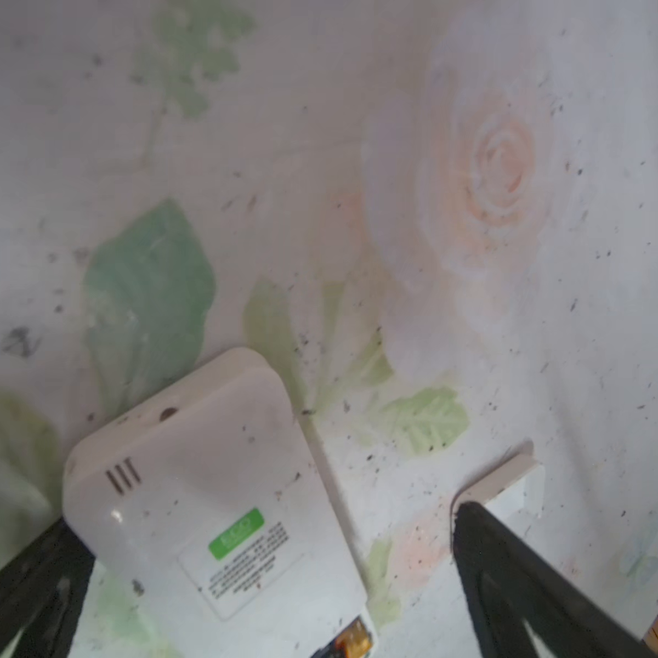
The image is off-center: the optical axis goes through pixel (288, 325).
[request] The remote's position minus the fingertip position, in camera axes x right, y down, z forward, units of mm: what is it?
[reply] [-18, -21, -9]
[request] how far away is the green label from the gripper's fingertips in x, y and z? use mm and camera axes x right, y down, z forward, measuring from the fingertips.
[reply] [-10, -1, 0]
